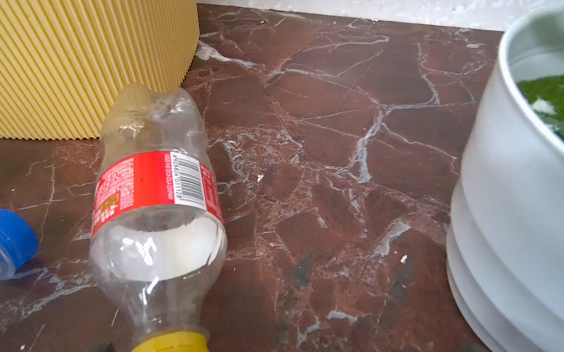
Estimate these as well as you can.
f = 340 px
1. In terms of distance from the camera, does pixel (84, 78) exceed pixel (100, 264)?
yes
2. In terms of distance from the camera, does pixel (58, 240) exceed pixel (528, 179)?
yes
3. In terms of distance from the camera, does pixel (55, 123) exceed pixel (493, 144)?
yes
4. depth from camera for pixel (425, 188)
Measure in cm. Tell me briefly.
The depth is 22.8 centimeters.
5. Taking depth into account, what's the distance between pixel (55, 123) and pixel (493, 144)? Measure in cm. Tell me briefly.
Estimated: 27.4 centimeters.
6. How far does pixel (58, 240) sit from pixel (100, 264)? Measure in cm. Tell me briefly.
~8.4 centimeters
